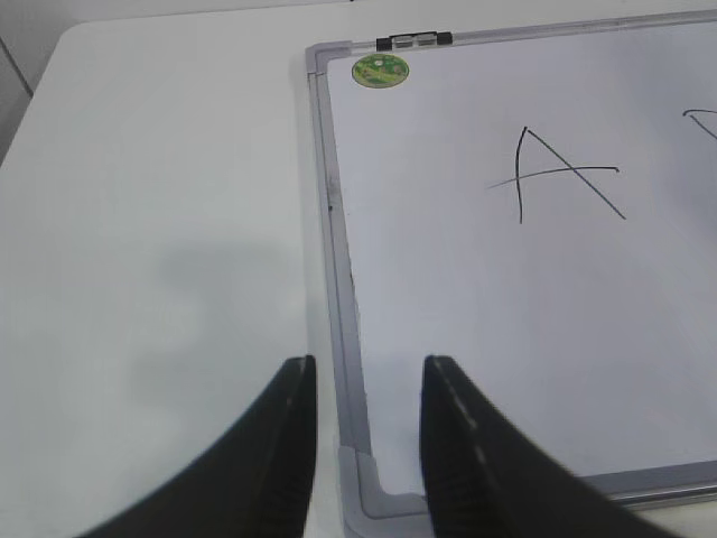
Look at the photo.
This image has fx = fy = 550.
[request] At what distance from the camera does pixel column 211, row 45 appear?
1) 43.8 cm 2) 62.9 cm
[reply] 2)
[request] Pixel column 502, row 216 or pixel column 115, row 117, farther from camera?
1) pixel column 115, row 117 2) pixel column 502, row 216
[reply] 1)
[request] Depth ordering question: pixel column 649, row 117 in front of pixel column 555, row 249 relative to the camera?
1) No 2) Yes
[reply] 1)
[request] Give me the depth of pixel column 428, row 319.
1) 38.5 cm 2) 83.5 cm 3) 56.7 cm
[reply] 1)
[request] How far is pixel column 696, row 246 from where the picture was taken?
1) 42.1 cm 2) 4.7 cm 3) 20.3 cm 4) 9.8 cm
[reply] 1)
